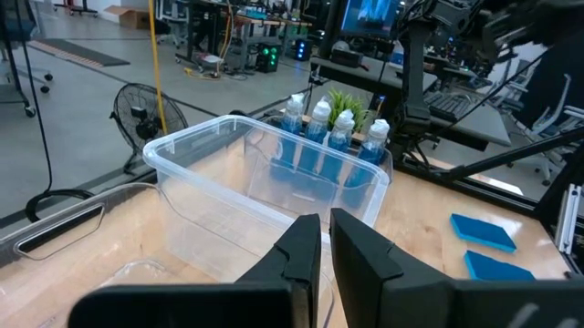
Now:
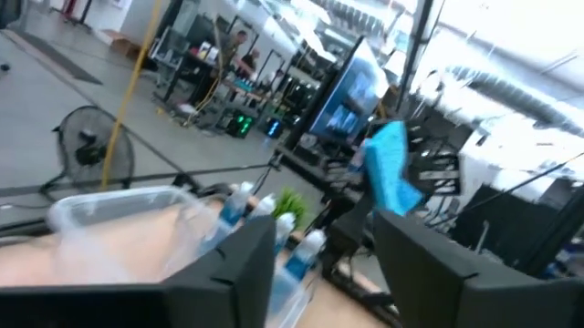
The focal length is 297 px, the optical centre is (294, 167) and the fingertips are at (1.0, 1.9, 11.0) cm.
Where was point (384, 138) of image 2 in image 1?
out of view
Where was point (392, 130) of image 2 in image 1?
out of view
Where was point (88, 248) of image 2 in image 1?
[182, 174]
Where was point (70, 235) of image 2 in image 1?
[164, 167]
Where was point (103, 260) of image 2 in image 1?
[199, 180]
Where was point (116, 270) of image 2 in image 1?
[212, 185]
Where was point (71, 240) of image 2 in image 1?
[166, 171]
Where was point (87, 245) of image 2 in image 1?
[180, 172]
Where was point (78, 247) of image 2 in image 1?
[175, 176]
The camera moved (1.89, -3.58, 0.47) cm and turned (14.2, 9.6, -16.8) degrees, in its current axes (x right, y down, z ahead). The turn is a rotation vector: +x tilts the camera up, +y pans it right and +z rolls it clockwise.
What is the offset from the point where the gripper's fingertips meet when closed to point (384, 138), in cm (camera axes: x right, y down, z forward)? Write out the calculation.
In image 1: out of view, so can't triangulate
Depth by eye ~ 28.3 cm
Right of the camera = (x - centre x) * depth / focal length = (384 - 294) * 28.3 / 297 = 8.6 cm
Down from the camera = (y - centre y) * depth / focal length = (138 - 167) * 28.3 / 297 = -2.8 cm
Offset = (right, down, depth) - fingertips = (8.6, -2.8, 28.3) - (1.0, 1.9, 11.0) = (7.6, -4.7, 17.3) cm
Between the fingers? no
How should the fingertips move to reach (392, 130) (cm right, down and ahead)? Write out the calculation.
In image 1: out of view, so can't triangulate
Depth by eye ~ 29.8 cm
Right of the camera = (x - centre x) * depth / focal length = (392 - 294) * 29.8 / 297 = 9.8 cm
Down from the camera = (y - centre y) * depth / focal length = (130 - 167) * 29.8 / 297 = -3.7 cm
Offset = (right, down, depth) - fingertips = (9.8, -3.7, 29.8) - (1.0, 1.9, 11.0) = (8.8, -5.6, 18.8) cm
Between the fingers? no
